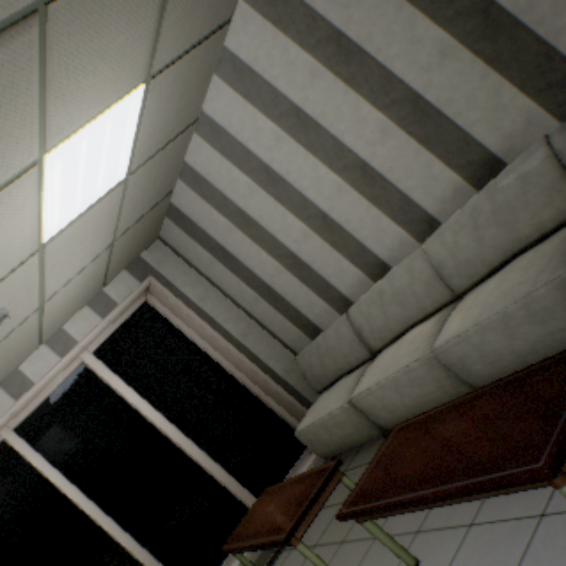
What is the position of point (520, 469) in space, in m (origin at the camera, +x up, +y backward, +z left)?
(-0.73, -2.28, -0.89)

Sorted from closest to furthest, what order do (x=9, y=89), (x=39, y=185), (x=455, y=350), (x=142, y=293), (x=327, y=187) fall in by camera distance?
(x=9, y=89)
(x=39, y=185)
(x=455, y=350)
(x=327, y=187)
(x=142, y=293)

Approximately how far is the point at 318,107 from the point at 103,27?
6.45ft

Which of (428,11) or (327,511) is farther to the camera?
(327,511)

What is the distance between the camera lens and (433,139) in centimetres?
436

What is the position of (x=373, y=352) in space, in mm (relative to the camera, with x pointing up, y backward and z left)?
(-705, -5708, -837)

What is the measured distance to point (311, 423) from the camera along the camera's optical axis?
5.91 metres

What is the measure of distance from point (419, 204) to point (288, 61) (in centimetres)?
146

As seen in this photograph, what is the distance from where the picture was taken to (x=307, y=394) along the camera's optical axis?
6.73 m

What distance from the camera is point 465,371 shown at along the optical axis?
4.31m

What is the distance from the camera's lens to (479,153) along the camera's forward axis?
4.26 metres

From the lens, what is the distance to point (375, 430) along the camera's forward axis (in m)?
5.32

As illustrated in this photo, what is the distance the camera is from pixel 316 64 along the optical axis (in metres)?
4.48

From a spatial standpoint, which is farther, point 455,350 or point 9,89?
point 455,350

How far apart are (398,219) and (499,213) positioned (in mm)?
853

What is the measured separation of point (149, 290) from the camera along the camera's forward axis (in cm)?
668

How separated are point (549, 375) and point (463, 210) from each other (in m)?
1.97

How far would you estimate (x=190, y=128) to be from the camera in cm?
535

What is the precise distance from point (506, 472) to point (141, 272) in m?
5.09

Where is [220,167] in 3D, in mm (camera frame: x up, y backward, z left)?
(1065, -5629, 632)

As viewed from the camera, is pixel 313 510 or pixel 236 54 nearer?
pixel 313 510

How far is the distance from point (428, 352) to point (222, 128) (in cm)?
263

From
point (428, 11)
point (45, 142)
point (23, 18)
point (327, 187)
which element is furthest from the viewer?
point (327, 187)
